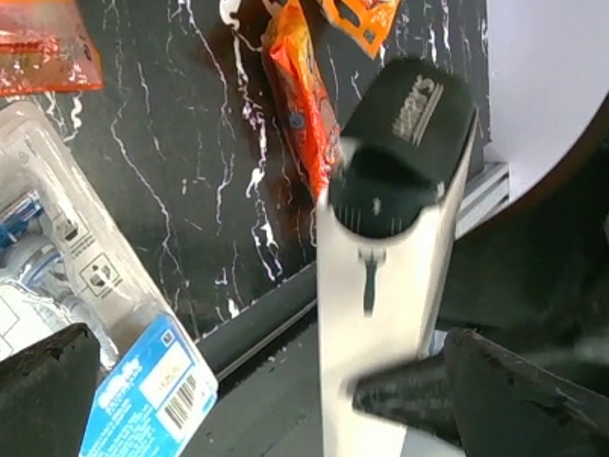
Question: Camera-to-spot at pixel [582, 18] range in centimetres?
Answer: Around 69 centimetres

Question: depth from camera for the spot at pixel [400, 50]
Report lengths in centimetres.
Answer: Around 53 centimetres

Question: Distance of the spot at pixel [11, 79] from the lens in centimetres?
Answer: Around 23 centimetres

Question: Please report the distance between the lens and the spot at pixel [385, 258]. Report lengths in centimetres.
Answer: Around 16 centimetres

Question: In this picture, how far from the camera is the spot at pixel [124, 374] in centimetres?
Answer: Around 28 centimetres

Question: Estimate the distance from the camera to the spot at pixel [599, 273]. Report lengths in centimetres.
Answer: Around 22 centimetres

Question: Is the spot at pixel [140, 209] more distant from the camera than 60 centimetres?
Answer: No

Question: If you stretched a string from the spot at pixel [599, 273] straight to the spot at pixel [11, 79], how long would it be in centimetres?
Answer: Around 24 centimetres

